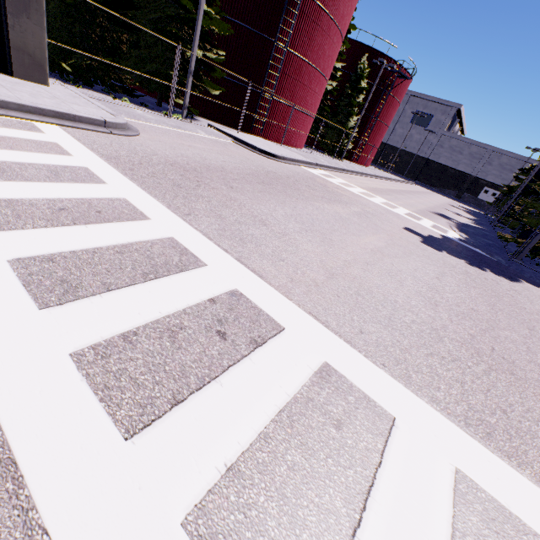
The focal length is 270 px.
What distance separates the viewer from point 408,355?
3.57 meters

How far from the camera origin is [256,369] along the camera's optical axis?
2547 millimetres

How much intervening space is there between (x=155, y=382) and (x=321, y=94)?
28887 mm

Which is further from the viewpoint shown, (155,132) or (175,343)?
(155,132)

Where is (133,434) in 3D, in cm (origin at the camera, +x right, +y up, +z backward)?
(-90, -108, -177)

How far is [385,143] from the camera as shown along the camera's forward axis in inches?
2506

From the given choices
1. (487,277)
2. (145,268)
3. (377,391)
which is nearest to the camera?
(377,391)

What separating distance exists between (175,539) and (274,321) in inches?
81.0

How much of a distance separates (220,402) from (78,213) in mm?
3360

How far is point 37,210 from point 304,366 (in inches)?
152

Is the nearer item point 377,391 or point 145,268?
point 377,391

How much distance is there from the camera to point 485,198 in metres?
58.7

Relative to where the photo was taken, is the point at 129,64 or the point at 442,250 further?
the point at 129,64

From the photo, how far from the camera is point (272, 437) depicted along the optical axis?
2.06 metres

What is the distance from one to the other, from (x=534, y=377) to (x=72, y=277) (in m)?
6.50

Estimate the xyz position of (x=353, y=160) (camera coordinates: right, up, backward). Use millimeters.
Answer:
(12053, 15846, -39156)

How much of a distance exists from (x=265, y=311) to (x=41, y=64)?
11884 mm

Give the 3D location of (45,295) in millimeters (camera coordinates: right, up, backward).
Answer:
(-2032, -233, -2449)

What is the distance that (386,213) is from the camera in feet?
41.3

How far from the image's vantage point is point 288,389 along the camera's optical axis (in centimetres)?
248

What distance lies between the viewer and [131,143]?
7758 mm

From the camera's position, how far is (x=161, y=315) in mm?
2707

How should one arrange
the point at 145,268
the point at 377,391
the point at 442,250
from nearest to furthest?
the point at 377,391, the point at 145,268, the point at 442,250
